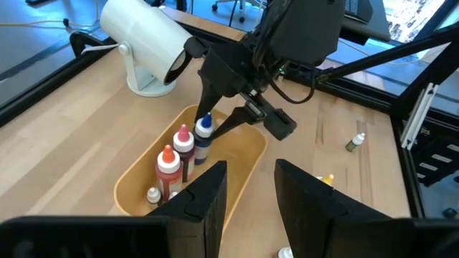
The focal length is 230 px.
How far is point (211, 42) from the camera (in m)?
0.662
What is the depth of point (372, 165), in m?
0.475
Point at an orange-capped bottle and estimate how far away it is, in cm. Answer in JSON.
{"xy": [169, 168], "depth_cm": 28.6}
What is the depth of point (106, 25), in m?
0.405
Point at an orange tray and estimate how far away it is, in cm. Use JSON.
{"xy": [238, 147], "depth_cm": 41.1}
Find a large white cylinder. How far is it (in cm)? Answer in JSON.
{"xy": [136, 24], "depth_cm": 39.1}
